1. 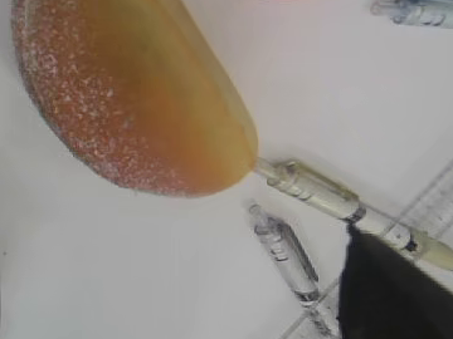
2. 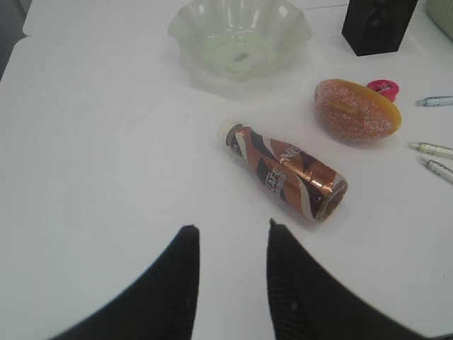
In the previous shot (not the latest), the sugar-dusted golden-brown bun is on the left.
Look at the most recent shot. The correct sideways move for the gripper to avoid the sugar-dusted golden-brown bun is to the left.
